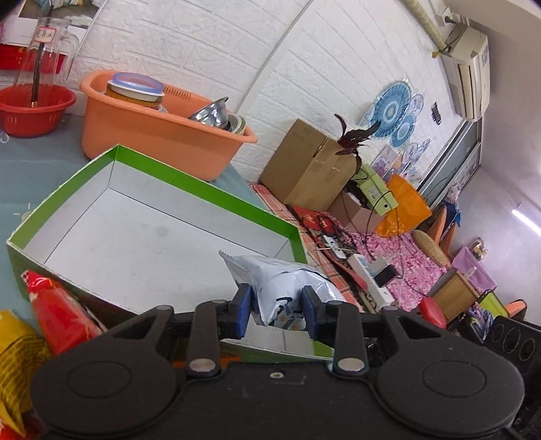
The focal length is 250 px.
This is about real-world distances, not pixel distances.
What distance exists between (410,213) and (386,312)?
1.217 meters

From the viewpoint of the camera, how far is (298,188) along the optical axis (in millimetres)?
762

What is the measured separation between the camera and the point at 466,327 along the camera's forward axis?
55.84 inches

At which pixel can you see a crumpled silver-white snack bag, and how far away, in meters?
(280, 281), 0.140 meters

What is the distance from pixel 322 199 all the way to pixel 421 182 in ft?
4.556

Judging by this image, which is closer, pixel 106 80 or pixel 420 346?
pixel 420 346

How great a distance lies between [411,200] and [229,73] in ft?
3.323

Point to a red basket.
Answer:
[30,112]

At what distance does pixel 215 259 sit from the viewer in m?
0.313

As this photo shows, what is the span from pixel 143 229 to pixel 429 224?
9.328ft

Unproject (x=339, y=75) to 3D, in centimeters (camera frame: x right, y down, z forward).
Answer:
(20.5, -51.0, 69.5)

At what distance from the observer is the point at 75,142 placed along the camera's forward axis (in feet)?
1.012

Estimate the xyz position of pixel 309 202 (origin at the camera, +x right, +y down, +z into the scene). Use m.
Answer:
(0.109, -0.097, 0.841)

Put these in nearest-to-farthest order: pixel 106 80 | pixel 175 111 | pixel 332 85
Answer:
pixel 106 80 → pixel 175 111 → pixel 332 85

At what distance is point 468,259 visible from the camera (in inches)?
80.28

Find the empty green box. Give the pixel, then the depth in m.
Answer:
[203,199], 0.313 m

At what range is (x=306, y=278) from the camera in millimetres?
155

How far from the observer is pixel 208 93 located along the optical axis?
54.1 cm

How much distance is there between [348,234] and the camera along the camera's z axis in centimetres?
88.4

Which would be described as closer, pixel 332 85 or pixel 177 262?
pixel 177 262
